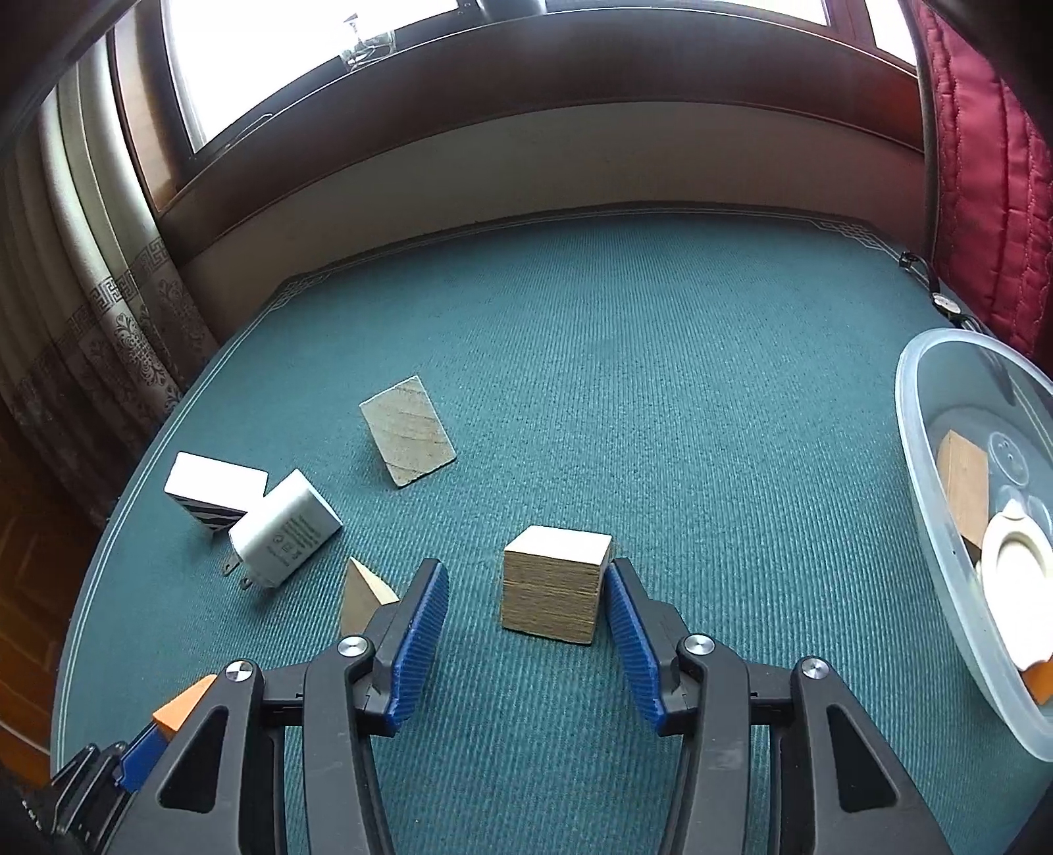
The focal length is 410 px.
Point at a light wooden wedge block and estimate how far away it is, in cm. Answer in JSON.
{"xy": [555, 583], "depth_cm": 11.3}
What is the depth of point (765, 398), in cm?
16.3
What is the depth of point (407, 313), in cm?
28.2
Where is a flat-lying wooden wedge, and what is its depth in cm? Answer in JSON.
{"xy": [408, 439], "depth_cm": 17.2}
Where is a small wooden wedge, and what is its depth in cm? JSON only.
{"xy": [366, 592], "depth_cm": 11.4}
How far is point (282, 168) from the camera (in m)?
0.327
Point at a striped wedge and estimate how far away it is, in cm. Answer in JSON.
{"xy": [214, 490], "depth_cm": 17.0}
